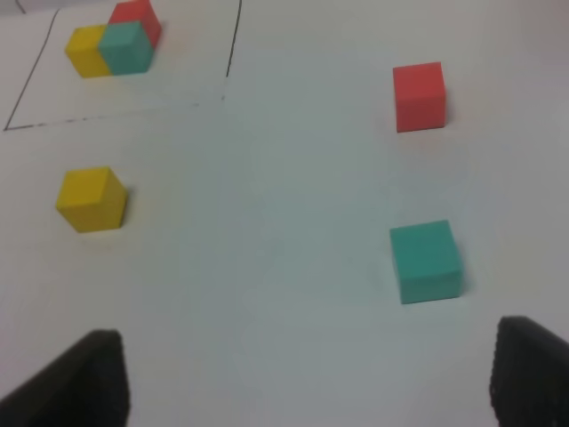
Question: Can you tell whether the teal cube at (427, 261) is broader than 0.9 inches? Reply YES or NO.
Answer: YES

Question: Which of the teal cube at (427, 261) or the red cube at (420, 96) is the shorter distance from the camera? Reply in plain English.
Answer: The teal cube sits closer.

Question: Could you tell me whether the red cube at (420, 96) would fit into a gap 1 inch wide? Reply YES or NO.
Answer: NO

